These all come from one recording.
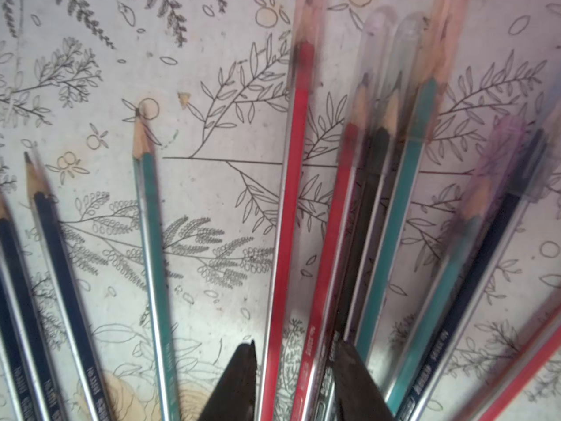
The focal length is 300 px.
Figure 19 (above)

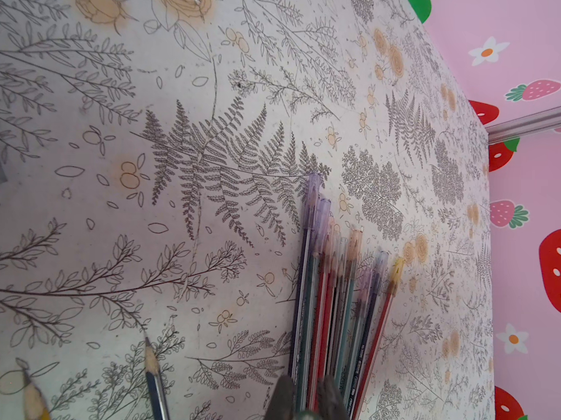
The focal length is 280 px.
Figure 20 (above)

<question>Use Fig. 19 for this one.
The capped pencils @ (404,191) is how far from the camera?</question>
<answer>Estimated at 10.2 cm.</answer>
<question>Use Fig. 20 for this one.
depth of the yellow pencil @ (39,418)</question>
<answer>Maybe 12.3 cm.</answer>
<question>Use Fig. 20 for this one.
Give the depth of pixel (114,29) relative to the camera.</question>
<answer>Roughly 16.3 cm from the viewpoint.</answer>
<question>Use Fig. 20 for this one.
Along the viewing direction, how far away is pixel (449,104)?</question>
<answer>Approximately 49.4 cm.</answer>
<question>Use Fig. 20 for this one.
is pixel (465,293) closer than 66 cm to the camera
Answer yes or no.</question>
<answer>Yes.</answer>
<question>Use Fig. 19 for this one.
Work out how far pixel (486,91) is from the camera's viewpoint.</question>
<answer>Pixel (486,91) sits about 9.8 cm away.</answer>
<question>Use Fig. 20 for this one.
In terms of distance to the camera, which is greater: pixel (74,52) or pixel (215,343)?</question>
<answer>Pixel (215,343) is deeper.</answer>
